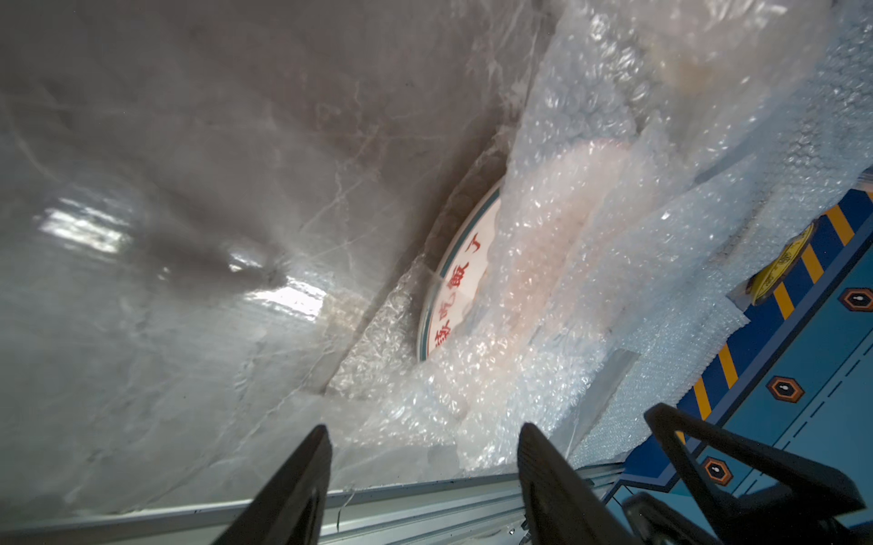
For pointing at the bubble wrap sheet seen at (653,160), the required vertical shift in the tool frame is up.
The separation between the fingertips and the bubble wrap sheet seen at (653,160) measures 19.9 cm.
